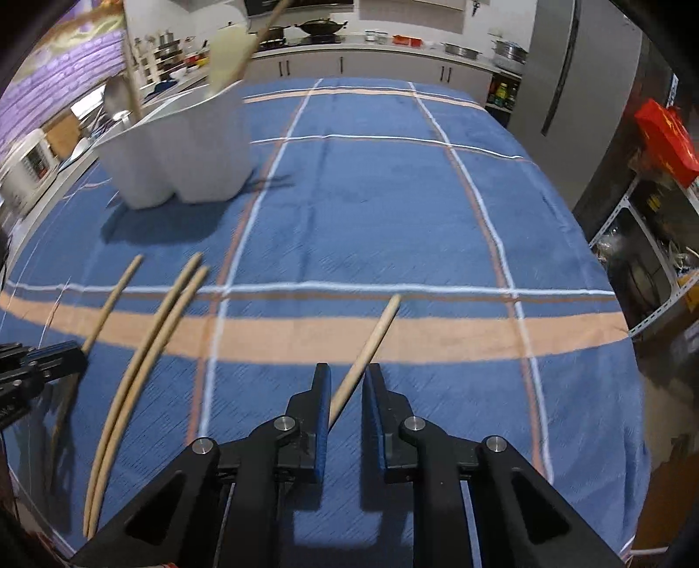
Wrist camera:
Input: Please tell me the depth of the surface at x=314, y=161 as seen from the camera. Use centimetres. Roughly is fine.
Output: 23 centimetres
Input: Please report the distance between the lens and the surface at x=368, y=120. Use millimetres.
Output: 281 millimetres
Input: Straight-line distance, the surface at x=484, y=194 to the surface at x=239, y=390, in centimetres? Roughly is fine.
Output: 24 centimetres
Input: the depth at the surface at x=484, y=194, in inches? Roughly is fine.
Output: 8 inches
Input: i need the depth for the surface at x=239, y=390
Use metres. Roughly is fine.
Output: 0.13 metres
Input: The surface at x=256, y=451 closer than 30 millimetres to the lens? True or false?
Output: false
